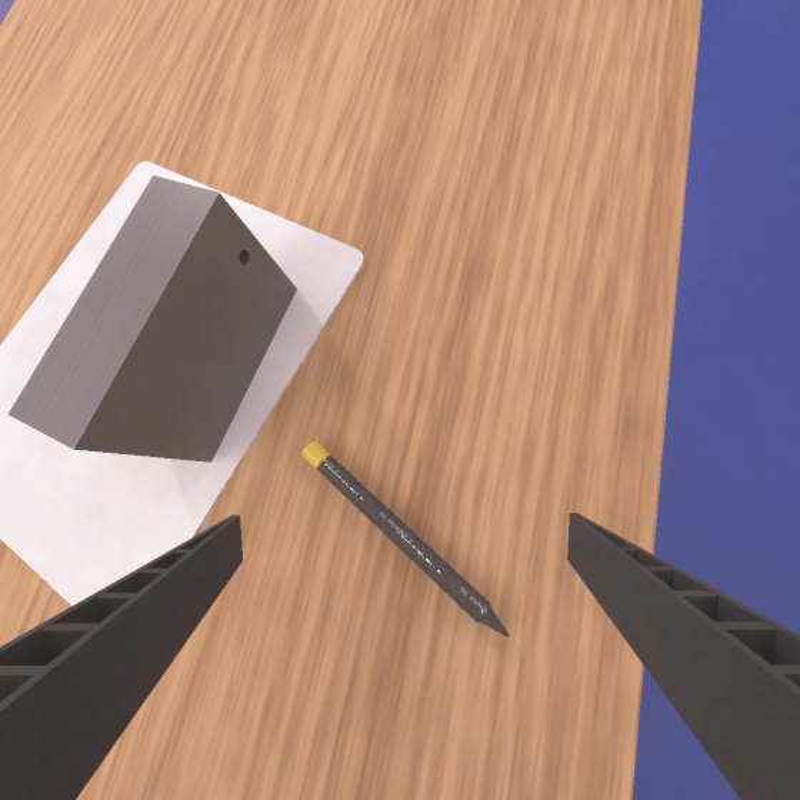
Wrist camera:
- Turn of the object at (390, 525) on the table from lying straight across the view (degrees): 41
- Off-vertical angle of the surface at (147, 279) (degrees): 90
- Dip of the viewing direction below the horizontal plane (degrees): 74
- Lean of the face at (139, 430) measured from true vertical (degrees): 0
